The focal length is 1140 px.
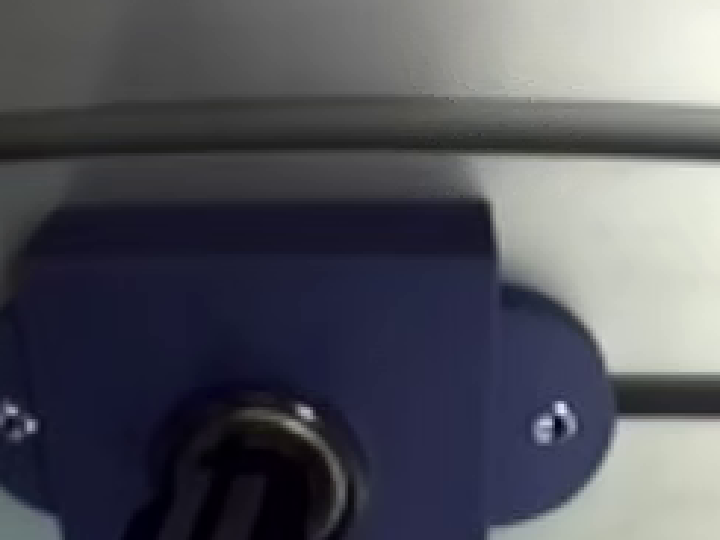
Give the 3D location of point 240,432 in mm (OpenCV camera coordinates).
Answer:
(-19, 25, 174)

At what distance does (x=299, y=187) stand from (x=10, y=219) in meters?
0.05

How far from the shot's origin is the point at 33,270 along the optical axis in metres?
0.17

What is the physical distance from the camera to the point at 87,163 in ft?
0.62

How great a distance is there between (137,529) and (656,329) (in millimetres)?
96

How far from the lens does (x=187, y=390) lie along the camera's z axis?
17.8cm

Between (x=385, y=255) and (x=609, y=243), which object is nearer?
(x=385, y=255)

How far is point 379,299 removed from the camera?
6.71 inches

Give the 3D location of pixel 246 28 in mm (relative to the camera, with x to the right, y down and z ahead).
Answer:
(-18, -39, 179)

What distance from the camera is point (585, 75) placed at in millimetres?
179

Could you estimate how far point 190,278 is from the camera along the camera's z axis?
172mm

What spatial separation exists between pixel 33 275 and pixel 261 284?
36mm

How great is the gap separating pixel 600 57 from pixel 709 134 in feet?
0.08

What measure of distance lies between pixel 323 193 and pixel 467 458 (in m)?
0.05

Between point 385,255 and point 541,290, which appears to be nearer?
point 385,255

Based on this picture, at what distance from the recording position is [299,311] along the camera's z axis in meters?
0.17

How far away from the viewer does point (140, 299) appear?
173 mm

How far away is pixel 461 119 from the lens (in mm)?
188

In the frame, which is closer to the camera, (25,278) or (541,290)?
(25,278)

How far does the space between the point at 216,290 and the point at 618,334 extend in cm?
7.2

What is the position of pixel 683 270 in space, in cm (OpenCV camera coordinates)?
(5.6, -0.1, 19.1)
